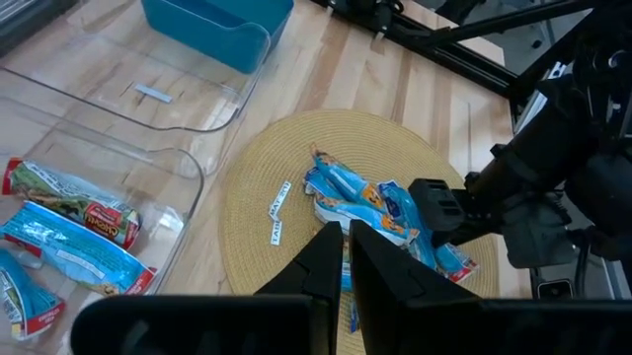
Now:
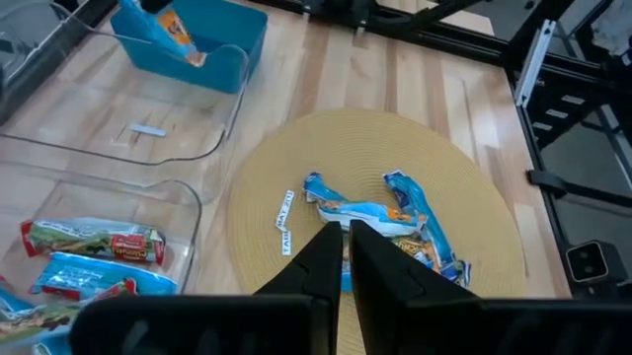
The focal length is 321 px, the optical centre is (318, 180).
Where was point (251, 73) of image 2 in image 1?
[267, 56]
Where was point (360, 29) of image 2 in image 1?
[380, 34]
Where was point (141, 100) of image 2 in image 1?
[151, 61]
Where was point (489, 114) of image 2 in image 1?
[488, 142]
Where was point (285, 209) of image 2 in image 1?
[280, 199]
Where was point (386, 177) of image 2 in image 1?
[380, 186]
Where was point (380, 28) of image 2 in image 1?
[399, 37]
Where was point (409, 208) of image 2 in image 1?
[399, 220]
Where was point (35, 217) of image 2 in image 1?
[24, 157]
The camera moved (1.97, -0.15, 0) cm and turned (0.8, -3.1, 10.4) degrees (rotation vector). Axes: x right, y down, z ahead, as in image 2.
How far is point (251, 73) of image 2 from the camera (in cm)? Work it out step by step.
Match in image 1: (267, 56)
Lens distortion: small
With the camera's turn undone = (267, 56) rotated by (-0.8, 3.1, -10.4) degrees = (264, 72)
Parallax in x = 264 - 251 = 13 px
Pixels from centre = 264 - 318 = -54 px
Depth = (focal length * move right - pixels from centre * move ahead) / parallax = (321 * 1.97 - (-54) * 0) / 13 = (632.37 - 0) / 13 = 632.37 / 13 = 48.6 cm
